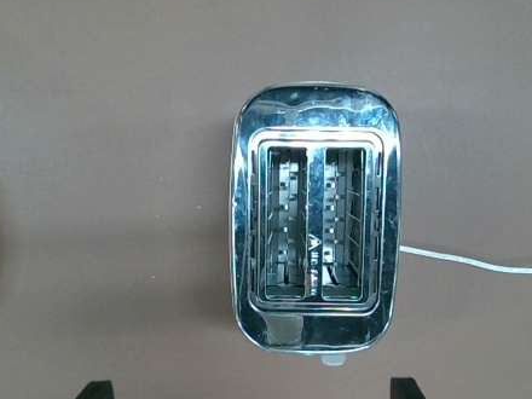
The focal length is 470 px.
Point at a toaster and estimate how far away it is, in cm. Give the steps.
Position in the image: (316, 233)
Opposite edges: (315, 84), (315, 353)
Span in the image = 353 - 84 = 269 px
Physical span ≈ 24.5 cm
Distance = focal length * physical span / span in the image = 470 * 24.5 / 269 = 42.8 cm
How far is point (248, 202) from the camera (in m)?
0.42
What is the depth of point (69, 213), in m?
0.60
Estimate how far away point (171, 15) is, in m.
0.57
